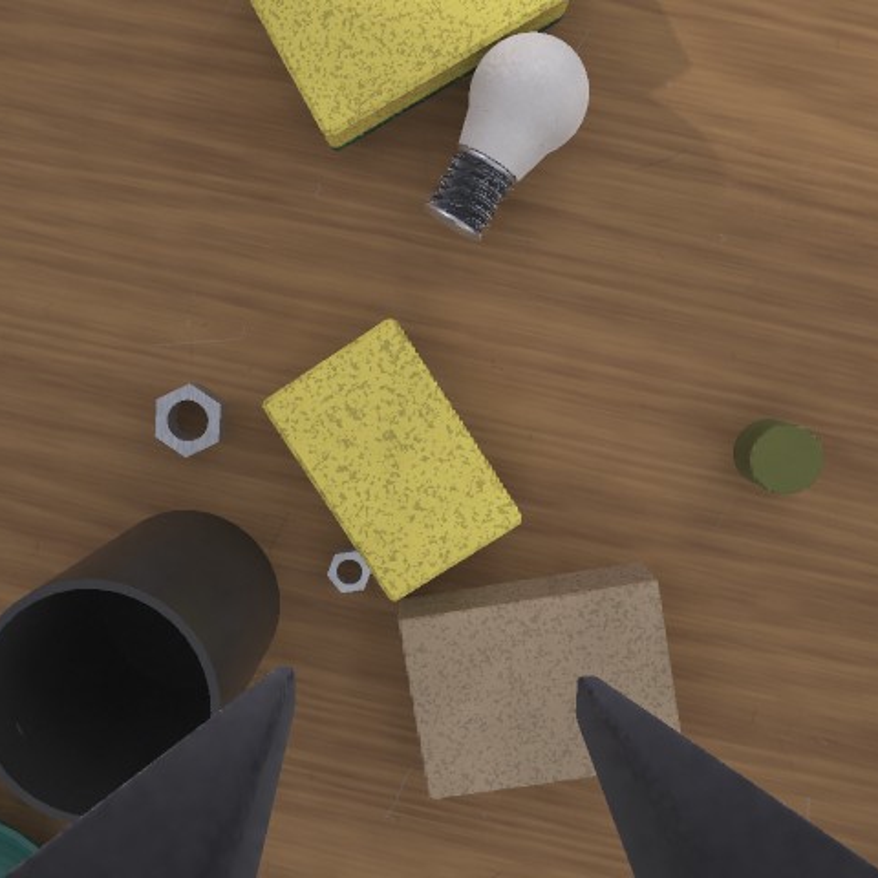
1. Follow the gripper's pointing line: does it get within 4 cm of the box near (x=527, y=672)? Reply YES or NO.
NO
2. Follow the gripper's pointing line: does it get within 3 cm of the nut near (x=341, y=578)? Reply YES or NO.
NO
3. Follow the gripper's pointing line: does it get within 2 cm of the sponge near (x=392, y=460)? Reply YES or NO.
YES
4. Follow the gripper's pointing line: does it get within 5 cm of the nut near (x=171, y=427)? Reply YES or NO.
NO
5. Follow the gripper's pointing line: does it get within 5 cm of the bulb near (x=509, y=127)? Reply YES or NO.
NO
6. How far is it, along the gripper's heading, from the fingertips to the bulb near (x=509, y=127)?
Approx. 21.8 cm
